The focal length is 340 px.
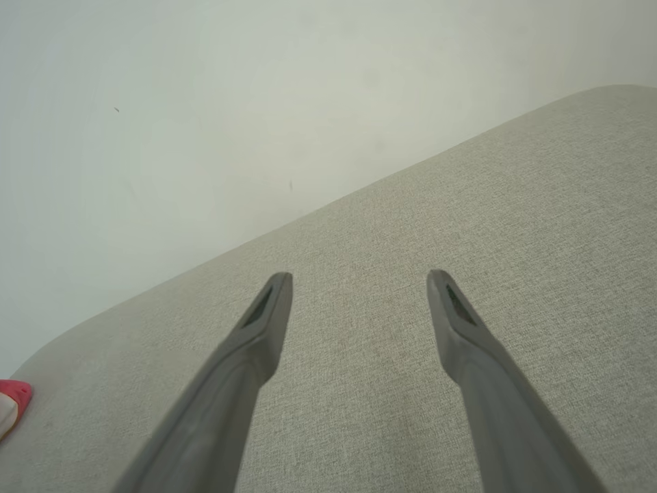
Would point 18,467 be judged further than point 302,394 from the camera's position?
Yes

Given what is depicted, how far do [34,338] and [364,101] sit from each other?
965mm

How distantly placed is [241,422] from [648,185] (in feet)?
0.969

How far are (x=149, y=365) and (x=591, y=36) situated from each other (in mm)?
793

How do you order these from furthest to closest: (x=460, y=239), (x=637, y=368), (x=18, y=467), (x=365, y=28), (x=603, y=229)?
(x=365, y=28) > (x=18, y=467) > (x=460, y=239) > (x=603, y=229) > (x=637, y=368)

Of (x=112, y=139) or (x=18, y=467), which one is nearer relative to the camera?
(x=18, y=467)

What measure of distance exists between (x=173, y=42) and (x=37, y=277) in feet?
1.954

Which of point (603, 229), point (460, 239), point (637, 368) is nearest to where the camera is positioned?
point (637, 368)

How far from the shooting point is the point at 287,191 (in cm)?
67.6

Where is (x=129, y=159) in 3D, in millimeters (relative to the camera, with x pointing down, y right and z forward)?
(-156, -354, 658)

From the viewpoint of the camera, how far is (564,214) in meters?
0.228

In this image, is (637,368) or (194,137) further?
(194,137)

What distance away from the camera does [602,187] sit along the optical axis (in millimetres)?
230

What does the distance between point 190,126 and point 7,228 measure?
1.496ft

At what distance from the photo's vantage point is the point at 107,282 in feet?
2.595

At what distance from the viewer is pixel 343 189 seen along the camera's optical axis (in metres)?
0.668

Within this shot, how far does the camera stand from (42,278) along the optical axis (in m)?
0.790

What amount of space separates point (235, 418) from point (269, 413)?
0.566ft

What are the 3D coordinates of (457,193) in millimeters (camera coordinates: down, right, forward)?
(-52, 126, 318)

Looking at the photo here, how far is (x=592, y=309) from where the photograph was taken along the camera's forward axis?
6.50 inches

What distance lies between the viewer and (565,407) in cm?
14.0

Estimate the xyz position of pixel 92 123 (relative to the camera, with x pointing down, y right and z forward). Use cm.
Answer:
(-20.9, -40.1, 63.0)

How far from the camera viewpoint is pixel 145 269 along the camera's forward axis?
2.529 feet
